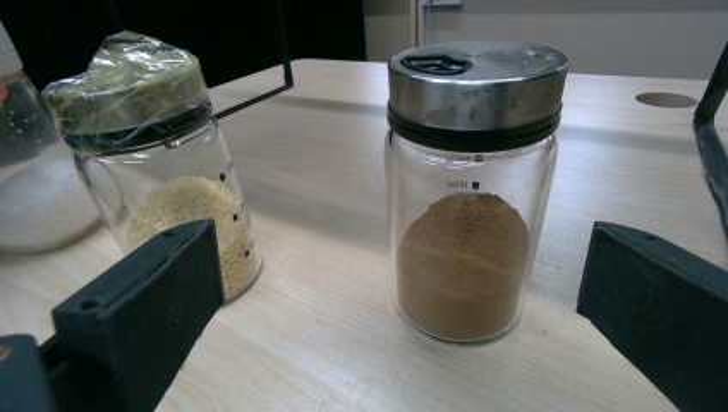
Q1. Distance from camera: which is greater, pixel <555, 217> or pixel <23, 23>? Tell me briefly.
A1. Probably pixel <23, 23>.

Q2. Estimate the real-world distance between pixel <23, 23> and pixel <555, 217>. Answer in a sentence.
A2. My estimate is 121.1 centimetres.

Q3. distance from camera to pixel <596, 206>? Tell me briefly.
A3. Close to 22.9 centimetres.

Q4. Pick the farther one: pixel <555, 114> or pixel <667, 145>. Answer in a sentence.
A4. It would be pixel <667, 145>.

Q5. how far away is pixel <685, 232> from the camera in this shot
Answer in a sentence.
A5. I'd say 20.2 centimetres.

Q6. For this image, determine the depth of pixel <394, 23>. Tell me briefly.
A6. Roughly 173.5 centimetres from the viewpoint.

